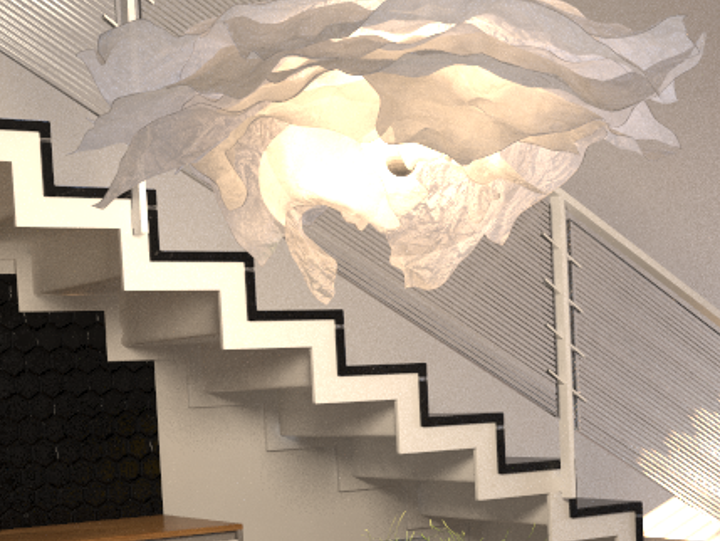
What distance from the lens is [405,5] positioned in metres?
2.23

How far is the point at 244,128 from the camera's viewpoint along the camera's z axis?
8.06ft

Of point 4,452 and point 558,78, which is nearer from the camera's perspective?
point 558,78

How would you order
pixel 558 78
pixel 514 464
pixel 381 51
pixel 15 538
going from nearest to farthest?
pixel 558 78, pixel 381 51, pixel 15 538, pixel 514 464

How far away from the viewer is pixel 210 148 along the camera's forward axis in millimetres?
2845

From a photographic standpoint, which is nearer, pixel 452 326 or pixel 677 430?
pixel 452 326

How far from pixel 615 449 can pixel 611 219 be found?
157cm

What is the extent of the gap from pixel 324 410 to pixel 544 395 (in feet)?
2.52

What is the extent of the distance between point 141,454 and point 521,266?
4.73 ft

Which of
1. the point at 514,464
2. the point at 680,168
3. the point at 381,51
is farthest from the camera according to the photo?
the point at 680,168

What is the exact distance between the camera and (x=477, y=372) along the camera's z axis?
5.88 meters

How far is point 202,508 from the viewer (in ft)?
17.1

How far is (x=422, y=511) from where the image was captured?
5.63 m

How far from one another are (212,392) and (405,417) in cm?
91

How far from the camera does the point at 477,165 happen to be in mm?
2603

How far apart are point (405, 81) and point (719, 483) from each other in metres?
3.28

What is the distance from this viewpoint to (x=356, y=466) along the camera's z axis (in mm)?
5476

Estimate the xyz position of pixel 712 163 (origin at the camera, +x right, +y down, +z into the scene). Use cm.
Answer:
(155, -46, 665)

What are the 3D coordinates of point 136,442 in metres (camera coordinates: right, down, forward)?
(-0.76, 0.59, 5.08)

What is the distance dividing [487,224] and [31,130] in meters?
1.73

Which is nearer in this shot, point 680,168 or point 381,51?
point 381,51

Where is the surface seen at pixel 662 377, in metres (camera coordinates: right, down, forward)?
(1.05, 0.37, 5.12)

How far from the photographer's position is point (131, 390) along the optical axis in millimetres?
5089
